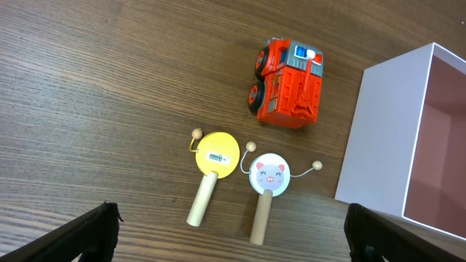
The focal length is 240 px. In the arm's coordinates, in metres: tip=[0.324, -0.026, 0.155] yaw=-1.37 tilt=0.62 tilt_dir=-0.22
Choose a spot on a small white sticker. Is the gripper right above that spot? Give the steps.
Small white sticker: pixel (216, 156)
Going straight down, the gripper lands at: (188, 177)
Gap right in the picture ≈ 0.027 m
Gap up in the picture ≈ 0.024 m
Picture right, in the arm's axes = (cos(yaw), sin(yaw)) = (cos(-1.37), sin(-1.37)) = (0.199, -0.980)
Picture up, in the arm's axes = (-sin(yaw), cos(yaw)) = (0.980, 0.199)
Move = gap right × picture right + gap up × picture up = 0.027 × (0.199, -0.980) + 0.024 × (0.980, 0.199) = (0.029, -0.022) m
New position = tip + move = (0.324, -0.026) + (0.029, -0.022) = (0.353, -0.048) m
Distance to move = √(0.029² + (-0.022)²) = 0.036 m
Lined up (within 0.02 m)? 0.036 ≥ 0.02, so no
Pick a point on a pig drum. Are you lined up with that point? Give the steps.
Pig drum: pixel (269, 175)
Going straight down, the gripper lands at: (188, 177)
Gap right in the picture ≈ 0.092 m
Gap up in the picture ≈ 0.003 m
Picture right, in the arm's axes = (cos(yaw), sin(yaw)) = (cos(-1.37), sin(-1.37)) = (0.199, -0.980)
Picture up, in the arm's axes = (-sin(yaw), cos(yaw)) = (0.980, 0.199)
Move = gap right × picture right + gap up × picture up = 0.092 × (0.199, -0.980) + 0.003 × (0.980, 0.199) = (0.021, -0.090) m
New position = tip + move = (0.324, -0.026) + (0.021, -0.090) = (0.345, -0.116) m
Distance to move = √(0.021² + (-0.090)²) = 0.092 m
Lined up (within 0.02 m)? 0.092 ≥ 0.02, so no
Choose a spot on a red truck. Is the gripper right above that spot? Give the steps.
Red truck: pixel (289, 84)
Going straight down, the gripper lands at: (188, 177)
Gap right in the picture ≈ 0.086 m
Gap up in the picture ≈ 0.094 m
Picture right, in the arm's axes = (cos(yaw), sin(yaw)) = (cos(-1.37), sin(-1.37)) = (0.199, -0.980)
Picture up, in the arm's axes = (-sin(yaw), cos(yaw)) = (0.980, 0.199)
Move = gap right × picture right + gap up × picture up = 0.086 × (0.199, -0.980) + 0.094 × (0.980, 0.199) = (0.109, -0.066) m
New position = tip + move = (0.324, -0.026) + (0.109, -0.066) = (0.433, -0.092) m
Distance to move = √(0.109² + (-0.066)²) = 0.127 m
Lined up (within 0.02 m)? 0.127 ≥ 0.02, so no
